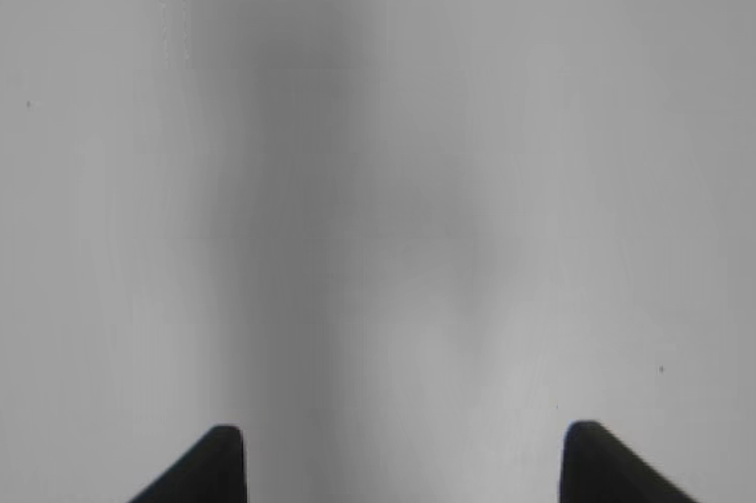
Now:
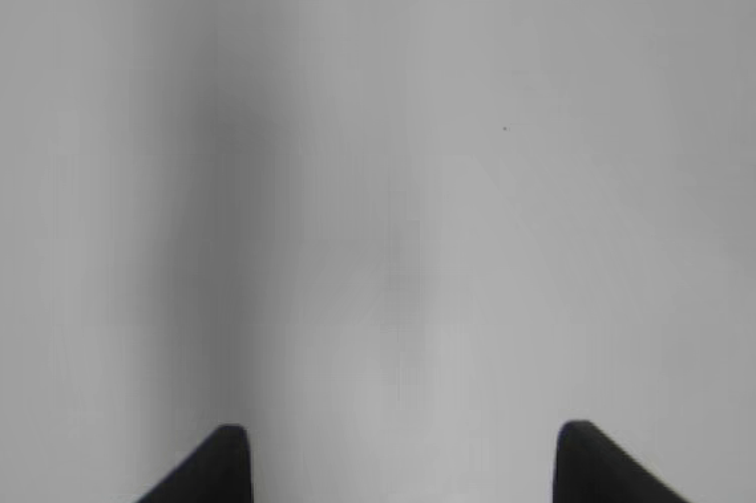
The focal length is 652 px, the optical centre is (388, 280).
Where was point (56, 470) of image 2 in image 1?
out of view
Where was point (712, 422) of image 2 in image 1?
out of view
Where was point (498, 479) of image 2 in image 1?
out of view
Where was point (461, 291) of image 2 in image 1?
out of view
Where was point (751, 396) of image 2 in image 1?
out of view
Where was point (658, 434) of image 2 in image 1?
out of view
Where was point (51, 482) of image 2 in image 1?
out of view
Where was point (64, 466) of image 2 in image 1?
out of view
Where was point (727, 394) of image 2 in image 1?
out of view
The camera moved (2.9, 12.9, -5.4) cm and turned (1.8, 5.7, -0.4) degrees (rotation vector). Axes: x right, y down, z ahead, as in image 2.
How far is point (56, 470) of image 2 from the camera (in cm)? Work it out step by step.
In image 1: out of view, so can't triangulate
Depth ≈ 32.9 cm
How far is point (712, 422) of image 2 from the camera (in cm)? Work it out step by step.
In image 1: out of view, so can't triangulate
Depth ≈ 33.8 cm
